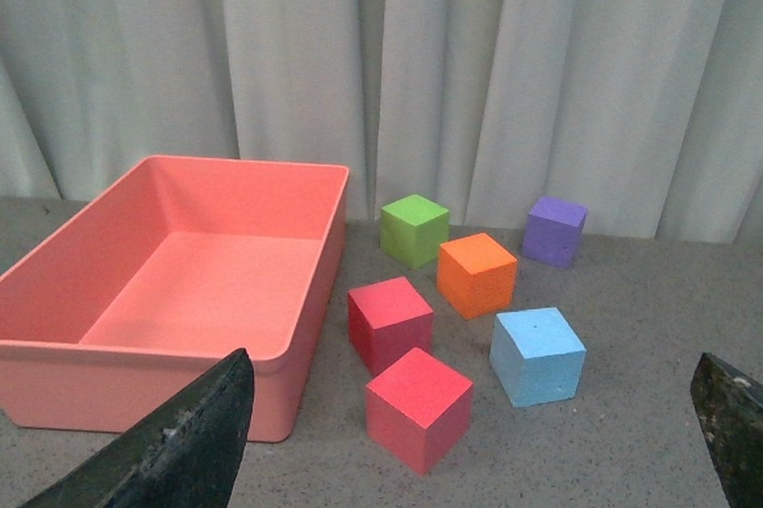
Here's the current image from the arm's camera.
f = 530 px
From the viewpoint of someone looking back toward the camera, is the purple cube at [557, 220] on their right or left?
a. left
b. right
a. left
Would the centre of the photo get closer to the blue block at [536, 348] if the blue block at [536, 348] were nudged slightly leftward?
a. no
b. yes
b. yes
